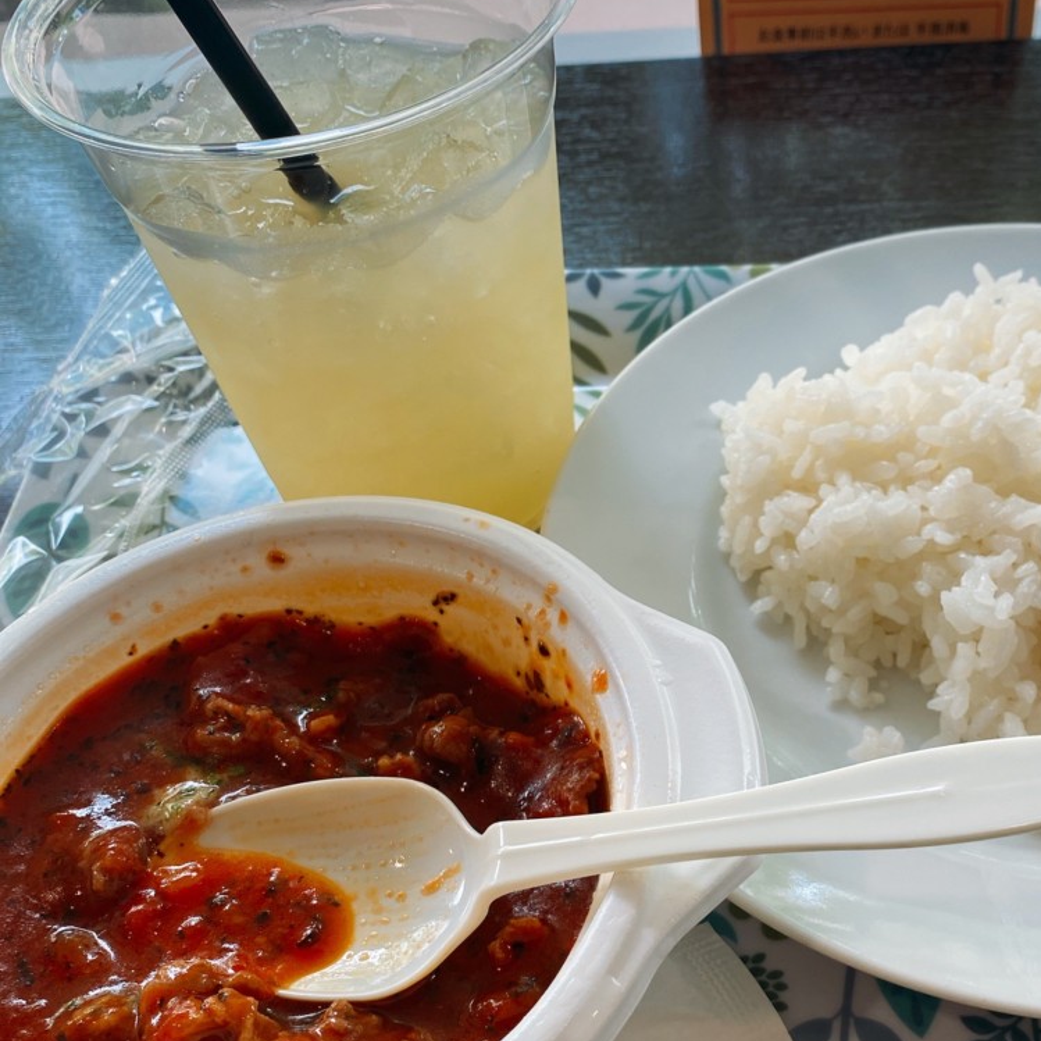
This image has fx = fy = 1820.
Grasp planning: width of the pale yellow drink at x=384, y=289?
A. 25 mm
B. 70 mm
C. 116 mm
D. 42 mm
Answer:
B.
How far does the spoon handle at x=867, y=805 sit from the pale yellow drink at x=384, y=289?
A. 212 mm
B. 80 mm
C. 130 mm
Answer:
C.
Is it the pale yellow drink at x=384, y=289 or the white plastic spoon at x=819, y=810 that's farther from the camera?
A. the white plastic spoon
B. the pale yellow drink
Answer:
B.
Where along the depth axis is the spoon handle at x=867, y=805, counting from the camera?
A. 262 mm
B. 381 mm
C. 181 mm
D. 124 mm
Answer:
A.
